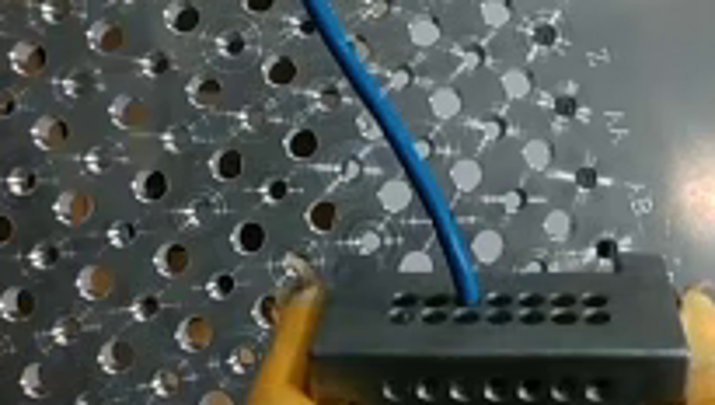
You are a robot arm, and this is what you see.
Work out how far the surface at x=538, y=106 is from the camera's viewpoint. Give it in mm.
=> I'd estimate 276 millimetres.
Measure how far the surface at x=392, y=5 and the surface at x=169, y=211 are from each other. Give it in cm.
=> About 7.9 centimetres, straight-line.
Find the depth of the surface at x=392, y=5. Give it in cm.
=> 27.9 centimetres, roughly.
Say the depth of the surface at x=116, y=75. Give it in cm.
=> About 28.1 centimetres.
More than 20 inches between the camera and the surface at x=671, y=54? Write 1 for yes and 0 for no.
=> 0
